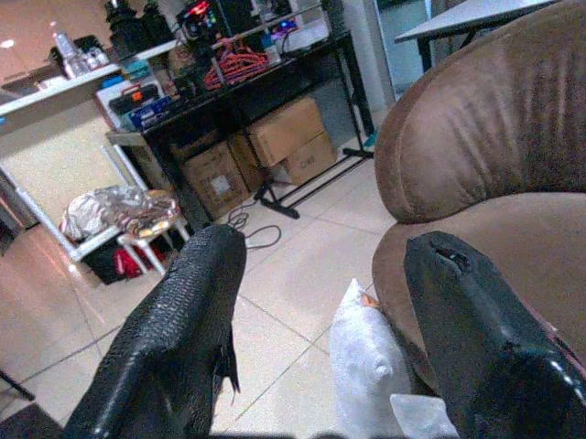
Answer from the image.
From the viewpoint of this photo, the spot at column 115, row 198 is 176 cm away.
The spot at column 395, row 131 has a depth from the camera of 86 cm.
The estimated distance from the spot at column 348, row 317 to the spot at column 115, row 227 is 162 cm.
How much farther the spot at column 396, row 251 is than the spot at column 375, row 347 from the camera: 17 cm.
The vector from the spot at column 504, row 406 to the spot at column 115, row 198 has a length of 192 cm.
